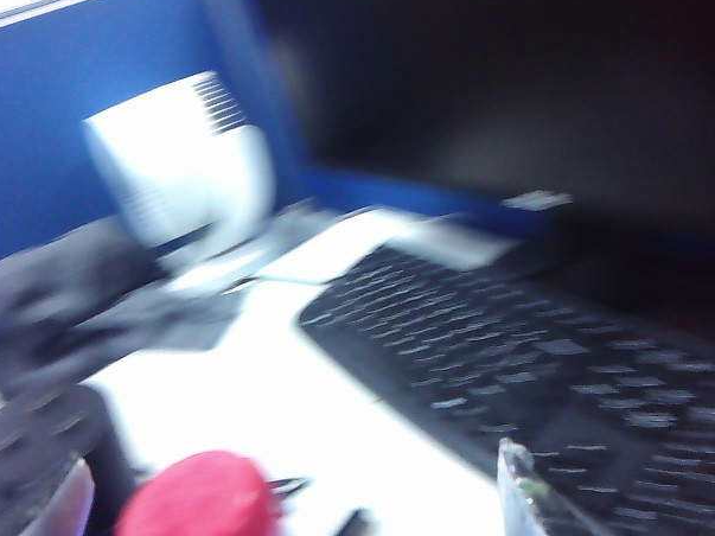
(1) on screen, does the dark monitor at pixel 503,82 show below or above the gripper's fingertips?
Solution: Above
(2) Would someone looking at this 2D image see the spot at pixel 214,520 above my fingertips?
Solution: No
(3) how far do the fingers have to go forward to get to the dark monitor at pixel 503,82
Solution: Approximately 27.6 cm
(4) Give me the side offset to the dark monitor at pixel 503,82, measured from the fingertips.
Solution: 10.2 cm to the right
